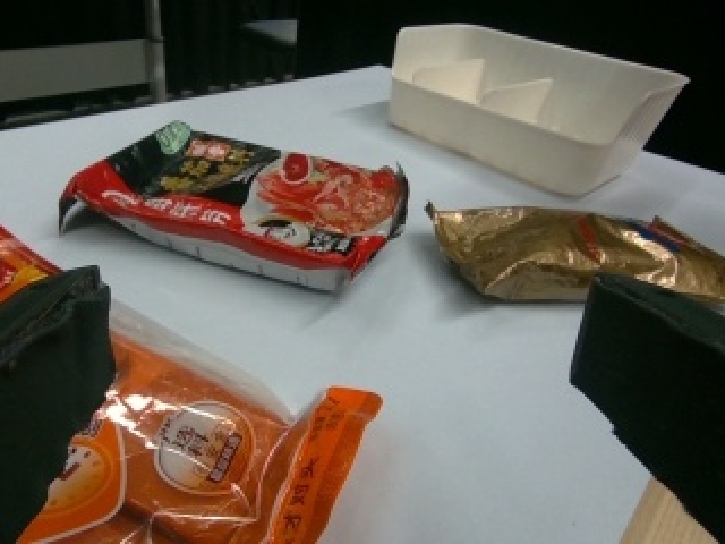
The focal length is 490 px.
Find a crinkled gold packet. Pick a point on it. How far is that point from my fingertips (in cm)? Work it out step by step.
Where the fingertips would meet: at (336, 305), depth ~ 11.4 cm
Crinkled gold packet: at (529, 252), depth ~ 28.0 cm
Forward = object depth - fingertip depth = 28.0 - 11.4 = 16.6 cm
Right of the fingertips ~ 12.4 cm
Down from the fingertips ~ -1.9 cm
Distance = sqrt(forward**2 + right**2 + down**2) = sqrt(16.6**2 + 12.4**2 + (-1.9)**2) = 20.8 cm
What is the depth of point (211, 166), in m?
0.366
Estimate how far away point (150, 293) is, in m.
0.267
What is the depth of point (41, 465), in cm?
6.6
